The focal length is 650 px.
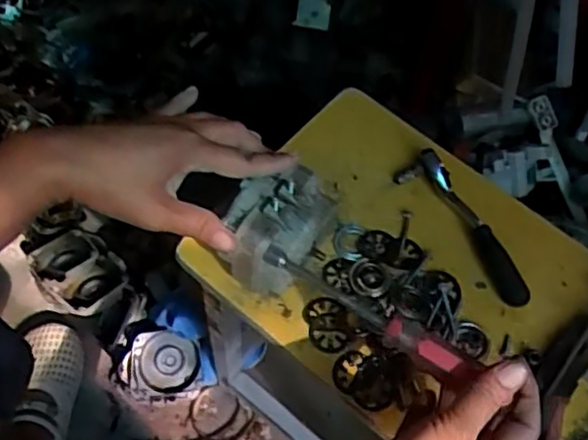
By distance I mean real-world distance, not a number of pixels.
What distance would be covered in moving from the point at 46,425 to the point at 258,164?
51.5cm

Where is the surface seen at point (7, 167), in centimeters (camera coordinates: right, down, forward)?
(-17.3, -3.2, 39.7)

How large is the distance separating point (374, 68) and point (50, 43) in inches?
21.38

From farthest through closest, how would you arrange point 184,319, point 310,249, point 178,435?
point 178,435
point 184,319
point 310,249

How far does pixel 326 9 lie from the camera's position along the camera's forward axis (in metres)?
1.148

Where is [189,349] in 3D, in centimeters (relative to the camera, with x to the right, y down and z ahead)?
(-13.2, 16.3, 82.0)

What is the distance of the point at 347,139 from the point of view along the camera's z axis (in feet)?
1.889

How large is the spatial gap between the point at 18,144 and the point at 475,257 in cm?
35.2

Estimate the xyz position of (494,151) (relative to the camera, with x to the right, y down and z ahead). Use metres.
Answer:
(0.293, -0.100, 0.951)

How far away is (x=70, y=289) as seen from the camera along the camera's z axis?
2.797ft

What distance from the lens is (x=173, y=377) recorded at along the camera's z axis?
82.7 centimetres

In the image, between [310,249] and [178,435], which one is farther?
[178,435]

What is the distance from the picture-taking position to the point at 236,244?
44.2 cm

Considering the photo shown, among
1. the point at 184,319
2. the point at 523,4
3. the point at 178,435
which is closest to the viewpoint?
the point at 184,319

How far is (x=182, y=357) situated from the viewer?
82.4cm

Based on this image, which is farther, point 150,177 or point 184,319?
point 184,319

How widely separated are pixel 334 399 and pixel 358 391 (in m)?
0.452

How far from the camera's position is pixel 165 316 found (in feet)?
2.646

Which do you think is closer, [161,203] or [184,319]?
[161,203]

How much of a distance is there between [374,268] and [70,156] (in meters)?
0.243

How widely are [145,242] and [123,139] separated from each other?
578 millimetres

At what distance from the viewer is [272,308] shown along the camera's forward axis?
0.506 meters

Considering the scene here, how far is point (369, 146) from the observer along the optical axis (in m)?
0.570
